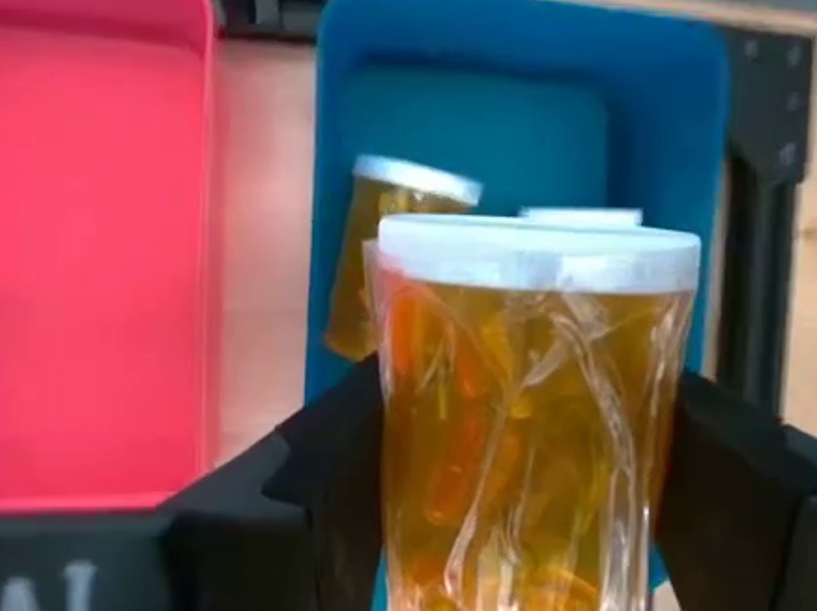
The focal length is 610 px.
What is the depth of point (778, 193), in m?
0.25
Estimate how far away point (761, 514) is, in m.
0.06
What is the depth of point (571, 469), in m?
0.08
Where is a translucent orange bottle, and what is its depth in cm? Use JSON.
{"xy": [531, 426], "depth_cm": 7.6}
